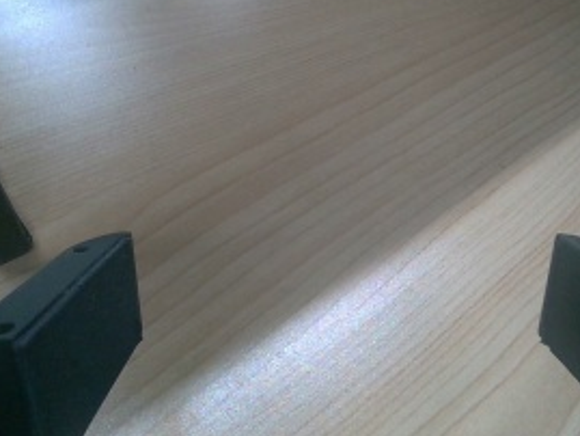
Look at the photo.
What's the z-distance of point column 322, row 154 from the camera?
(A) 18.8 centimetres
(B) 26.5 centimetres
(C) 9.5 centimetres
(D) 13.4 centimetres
(A) 18.8 centimetres
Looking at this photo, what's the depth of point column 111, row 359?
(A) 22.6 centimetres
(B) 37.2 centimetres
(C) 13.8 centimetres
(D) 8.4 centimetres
(D) 8.4 centimetres
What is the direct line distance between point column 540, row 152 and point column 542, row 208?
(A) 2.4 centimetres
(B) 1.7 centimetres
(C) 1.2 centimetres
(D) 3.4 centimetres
(D) 3.4 centimetres
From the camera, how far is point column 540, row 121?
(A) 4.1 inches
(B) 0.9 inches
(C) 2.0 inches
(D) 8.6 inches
(D) 8.6 inches
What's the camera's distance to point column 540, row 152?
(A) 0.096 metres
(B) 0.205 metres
(B) 0.205 metres
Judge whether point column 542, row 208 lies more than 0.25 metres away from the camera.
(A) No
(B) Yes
(A) No
